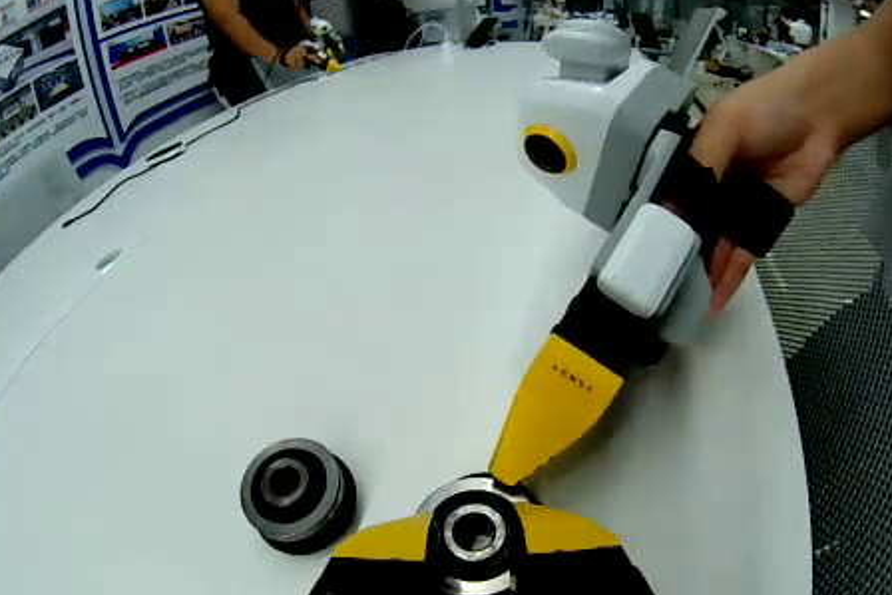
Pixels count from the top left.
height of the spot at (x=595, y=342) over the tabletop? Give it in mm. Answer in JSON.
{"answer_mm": 56}
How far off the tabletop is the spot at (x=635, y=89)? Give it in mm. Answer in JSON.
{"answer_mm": 115}
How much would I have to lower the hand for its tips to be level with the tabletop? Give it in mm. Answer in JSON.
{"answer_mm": 26}
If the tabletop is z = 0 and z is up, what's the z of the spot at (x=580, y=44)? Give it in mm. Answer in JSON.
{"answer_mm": 130}
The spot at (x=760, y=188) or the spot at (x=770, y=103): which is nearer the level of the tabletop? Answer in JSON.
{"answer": "spot at (x=760, y=188)"}
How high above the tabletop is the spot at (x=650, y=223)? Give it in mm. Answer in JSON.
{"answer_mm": 85}
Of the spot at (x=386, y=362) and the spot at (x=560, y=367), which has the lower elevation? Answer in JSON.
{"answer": "spot at (x=386, y=362)"}
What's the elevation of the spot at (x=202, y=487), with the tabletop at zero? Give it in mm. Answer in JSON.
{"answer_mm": 0}
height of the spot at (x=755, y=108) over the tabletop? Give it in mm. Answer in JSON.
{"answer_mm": 114}
